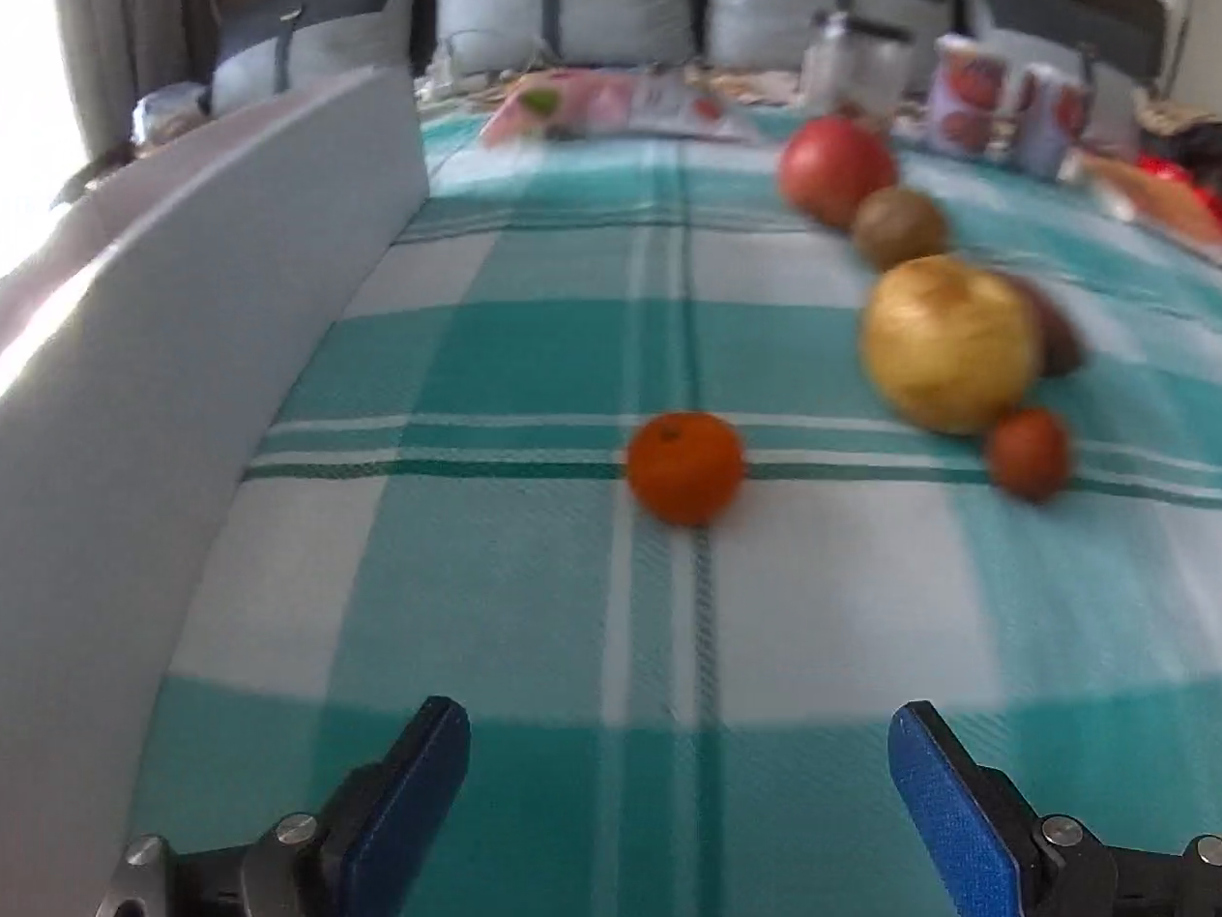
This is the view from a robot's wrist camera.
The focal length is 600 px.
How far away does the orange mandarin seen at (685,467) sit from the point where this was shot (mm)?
154 mm
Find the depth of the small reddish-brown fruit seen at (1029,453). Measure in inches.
6.4 in
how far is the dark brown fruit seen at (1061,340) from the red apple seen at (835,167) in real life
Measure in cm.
14.2 cm
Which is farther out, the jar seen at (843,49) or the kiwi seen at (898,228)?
the jar
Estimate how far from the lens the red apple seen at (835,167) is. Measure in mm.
250 mm
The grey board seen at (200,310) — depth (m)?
0.140 m
